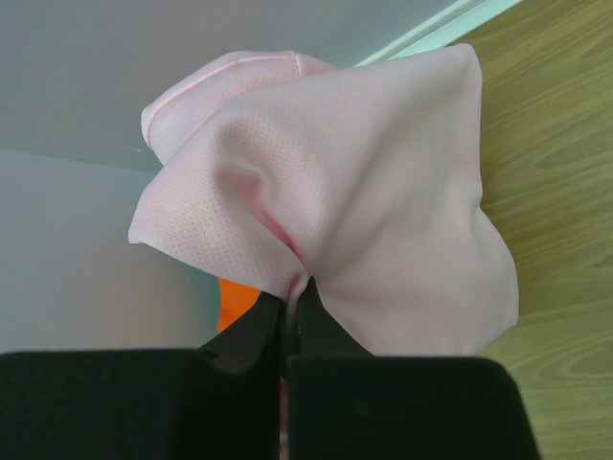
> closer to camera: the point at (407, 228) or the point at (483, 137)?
the point at (407, 228)
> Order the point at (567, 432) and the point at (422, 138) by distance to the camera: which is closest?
the point at (422, 138)
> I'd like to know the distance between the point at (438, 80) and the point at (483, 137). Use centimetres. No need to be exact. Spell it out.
seventeen centimetres
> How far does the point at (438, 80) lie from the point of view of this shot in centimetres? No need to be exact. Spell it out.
nineteen centimetres
